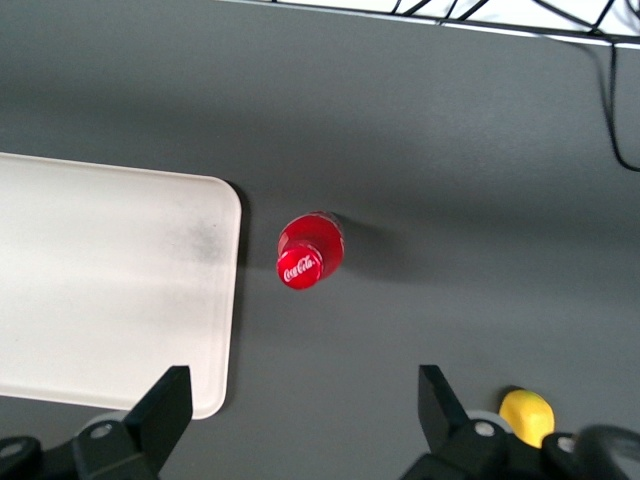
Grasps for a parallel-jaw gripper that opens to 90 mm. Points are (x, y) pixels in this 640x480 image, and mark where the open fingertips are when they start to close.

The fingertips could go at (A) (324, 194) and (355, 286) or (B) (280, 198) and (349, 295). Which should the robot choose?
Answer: B

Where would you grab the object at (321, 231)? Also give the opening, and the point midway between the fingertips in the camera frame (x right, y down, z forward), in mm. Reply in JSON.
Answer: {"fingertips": [[272, 231], [343, 261]], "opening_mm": 50, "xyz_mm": [-11, 4, 252]}

